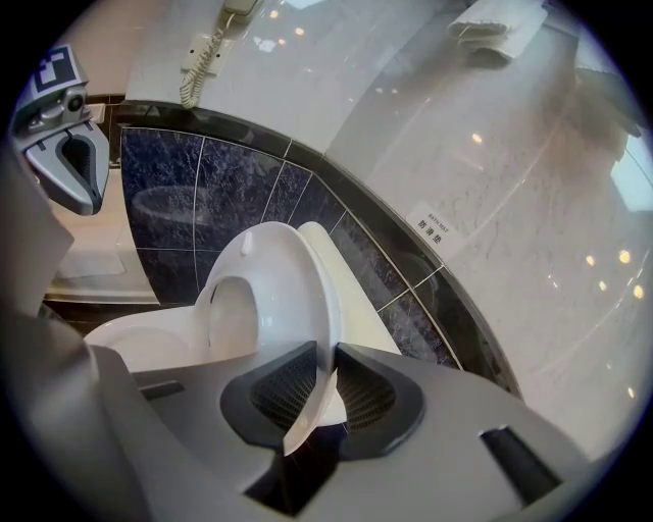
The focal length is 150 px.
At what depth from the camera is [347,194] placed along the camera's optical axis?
354 mm

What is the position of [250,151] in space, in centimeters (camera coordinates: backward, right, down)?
(-33.3, -20.8, -31.0)

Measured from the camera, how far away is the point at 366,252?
31.5 cm

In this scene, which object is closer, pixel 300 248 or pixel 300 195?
pixel 300 248

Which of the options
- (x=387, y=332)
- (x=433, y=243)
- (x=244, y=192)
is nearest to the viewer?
(x=433, y=243)

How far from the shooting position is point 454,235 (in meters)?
0.19

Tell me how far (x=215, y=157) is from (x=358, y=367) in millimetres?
513

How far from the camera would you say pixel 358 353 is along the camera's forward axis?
8.7 cm

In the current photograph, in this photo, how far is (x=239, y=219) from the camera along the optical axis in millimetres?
484

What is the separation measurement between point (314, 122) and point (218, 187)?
0.33 meters

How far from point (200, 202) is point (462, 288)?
65.0cm

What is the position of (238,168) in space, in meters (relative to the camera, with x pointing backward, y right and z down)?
(-0.355, -0.251, -0.274)

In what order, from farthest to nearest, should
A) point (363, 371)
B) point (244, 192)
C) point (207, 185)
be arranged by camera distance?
point (244, 192) → point (207, 185) → point (363, 371)

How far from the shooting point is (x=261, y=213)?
1.666ft

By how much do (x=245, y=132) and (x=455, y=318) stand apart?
0.58m

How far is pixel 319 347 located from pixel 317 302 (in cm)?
3.4

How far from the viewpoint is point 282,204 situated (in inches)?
20.32

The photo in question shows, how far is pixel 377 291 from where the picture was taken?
29.5cm

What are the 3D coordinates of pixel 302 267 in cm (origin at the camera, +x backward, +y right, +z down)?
(-13.1, -2.2, 0.1)

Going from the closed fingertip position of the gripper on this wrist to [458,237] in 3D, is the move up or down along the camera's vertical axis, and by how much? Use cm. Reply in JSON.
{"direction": "up", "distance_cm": 9.6}

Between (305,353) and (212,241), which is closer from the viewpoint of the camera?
(305,353)

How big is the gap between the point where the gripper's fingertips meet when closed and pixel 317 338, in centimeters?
0.5

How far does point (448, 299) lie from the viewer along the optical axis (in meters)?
0.20

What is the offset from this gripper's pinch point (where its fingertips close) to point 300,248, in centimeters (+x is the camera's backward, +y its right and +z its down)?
(-2.8, -1.7, -6.9)

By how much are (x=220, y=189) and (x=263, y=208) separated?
15.5 cm

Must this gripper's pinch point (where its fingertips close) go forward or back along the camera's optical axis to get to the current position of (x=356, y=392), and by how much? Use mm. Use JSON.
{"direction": "back", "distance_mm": 28}

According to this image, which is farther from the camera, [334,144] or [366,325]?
[334,144]
